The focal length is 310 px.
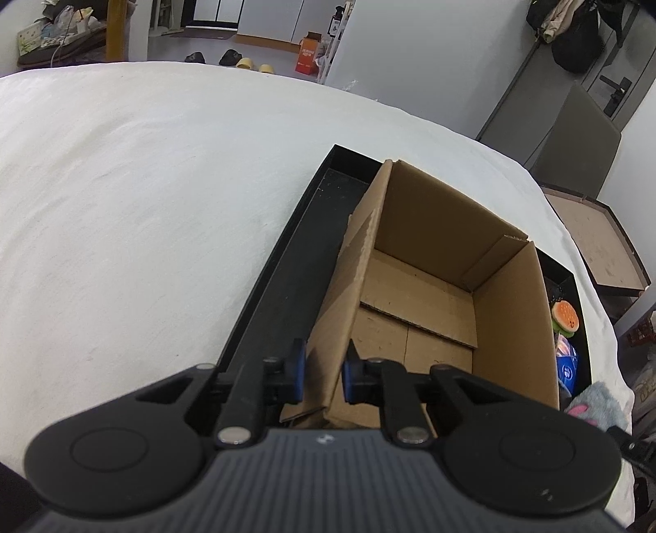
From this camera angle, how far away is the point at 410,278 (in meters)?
0.264

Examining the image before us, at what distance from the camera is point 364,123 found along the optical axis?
0.476 m

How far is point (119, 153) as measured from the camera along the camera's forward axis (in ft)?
0.921

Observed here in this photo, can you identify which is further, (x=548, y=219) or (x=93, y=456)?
(x=548, y=219)

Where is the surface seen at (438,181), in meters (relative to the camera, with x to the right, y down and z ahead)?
(0.087, -0.069, 0.213)

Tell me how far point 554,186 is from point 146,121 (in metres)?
0.917

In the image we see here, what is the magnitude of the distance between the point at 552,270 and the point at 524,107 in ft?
4.225

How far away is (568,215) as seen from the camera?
595 mm

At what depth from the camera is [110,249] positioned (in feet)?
0.702

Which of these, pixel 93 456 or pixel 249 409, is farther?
pixel 249 409

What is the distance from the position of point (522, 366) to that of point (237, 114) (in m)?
0.450

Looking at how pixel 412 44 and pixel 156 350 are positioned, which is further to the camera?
pixel 412 44

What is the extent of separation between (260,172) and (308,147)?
9.3 centimetres

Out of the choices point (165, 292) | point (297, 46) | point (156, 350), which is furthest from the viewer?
point (297, 46)

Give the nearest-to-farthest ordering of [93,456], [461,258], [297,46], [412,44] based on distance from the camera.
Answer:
[93,456] → [461,258] → [412,44] → [297,46]

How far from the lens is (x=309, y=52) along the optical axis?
161.9 centimetres

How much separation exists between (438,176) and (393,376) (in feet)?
1.397

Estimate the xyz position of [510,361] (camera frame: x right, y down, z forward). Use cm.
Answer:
(14.0, 6.7, 19.2)

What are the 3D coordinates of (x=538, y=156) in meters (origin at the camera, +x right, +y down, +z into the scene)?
(0.589, -0.319, 0.642)

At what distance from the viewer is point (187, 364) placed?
186mm

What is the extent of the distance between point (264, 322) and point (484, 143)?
1755 mm

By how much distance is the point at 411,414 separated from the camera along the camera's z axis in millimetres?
67

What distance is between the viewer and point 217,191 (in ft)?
0.939
